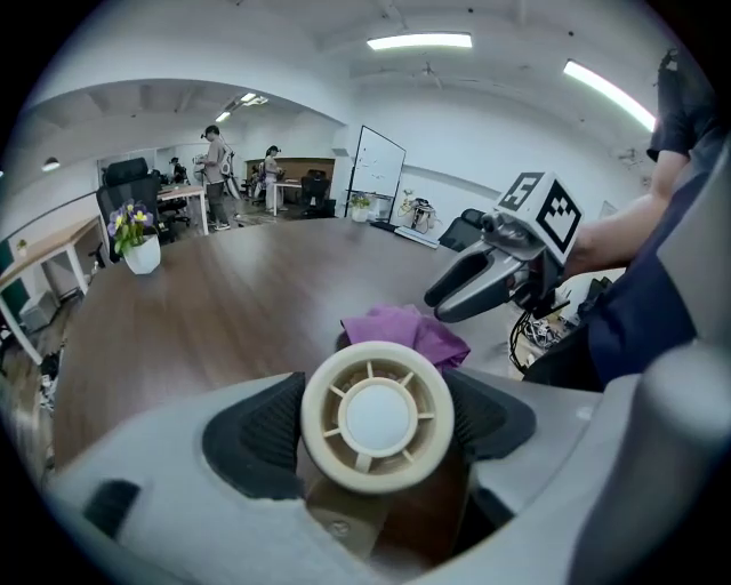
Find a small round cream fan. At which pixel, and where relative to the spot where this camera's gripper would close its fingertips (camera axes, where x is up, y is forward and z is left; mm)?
[376, 417], offset (-1, -47, 6)

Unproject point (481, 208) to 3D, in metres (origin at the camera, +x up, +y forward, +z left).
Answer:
(1.347, 2.451, -1.838)

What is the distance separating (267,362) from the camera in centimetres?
17.4

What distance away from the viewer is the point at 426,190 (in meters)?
2.822

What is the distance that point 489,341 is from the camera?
0.923 ft

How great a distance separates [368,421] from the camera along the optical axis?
2.45 inches

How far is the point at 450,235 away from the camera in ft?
5.554

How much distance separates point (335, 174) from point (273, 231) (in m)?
3.783

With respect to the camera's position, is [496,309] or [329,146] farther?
[329,146]

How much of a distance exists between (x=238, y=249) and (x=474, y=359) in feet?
1.844

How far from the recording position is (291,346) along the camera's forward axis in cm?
20.1

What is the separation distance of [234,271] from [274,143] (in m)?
6.070

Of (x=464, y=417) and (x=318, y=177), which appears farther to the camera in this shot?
(x=318, y=177)

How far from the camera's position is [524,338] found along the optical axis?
1488mm

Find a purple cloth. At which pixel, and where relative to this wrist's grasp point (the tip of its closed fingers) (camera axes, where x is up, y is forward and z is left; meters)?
[406, 333], offset (-0.002, 0.100, -0.035)

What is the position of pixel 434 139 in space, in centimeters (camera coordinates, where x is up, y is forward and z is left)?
(254.8, 230.6, -107.8)

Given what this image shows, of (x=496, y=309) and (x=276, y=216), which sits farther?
(x=276, y=216)

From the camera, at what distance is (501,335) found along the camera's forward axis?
0.991ft

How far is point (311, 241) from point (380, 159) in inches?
100.78
